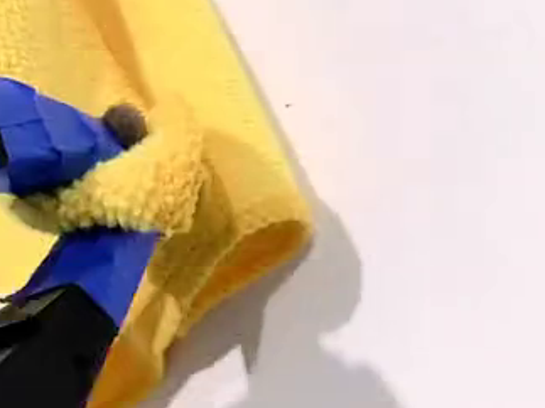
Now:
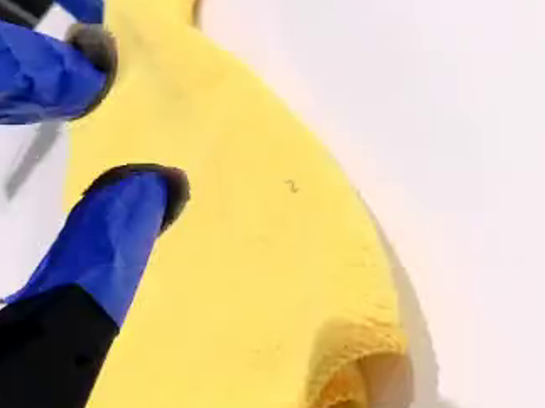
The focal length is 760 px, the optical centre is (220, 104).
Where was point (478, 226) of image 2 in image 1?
out of view
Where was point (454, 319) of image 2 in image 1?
[435, 103]
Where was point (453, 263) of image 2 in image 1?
[430, 35]
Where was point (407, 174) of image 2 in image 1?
out of view
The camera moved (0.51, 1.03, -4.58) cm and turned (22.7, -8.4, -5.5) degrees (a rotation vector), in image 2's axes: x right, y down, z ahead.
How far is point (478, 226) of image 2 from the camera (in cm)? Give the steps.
Same point in image 1: out of view, so can't triangulate
Depth: about 17.6 cm
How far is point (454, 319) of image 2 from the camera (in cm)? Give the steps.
Same point in image 1: (435, 103)
Lens distortion: small
Without the rotation = (435, 103) rotated by (-22.7, 8.4, 5.5) degrees = (572, 461)
Shift in y = 461 - 319 = 142 px
Pixels from centre = 461 - 104 = 357 px
Depth = (focal length * move down - pixels from centre * move ahead) / shift = (760 * 1.03 - 357 * (-4.58)) / 142 = (782.8 - (-1635.06)) / 142 = 2417.86 / 142 = 17.0 cm
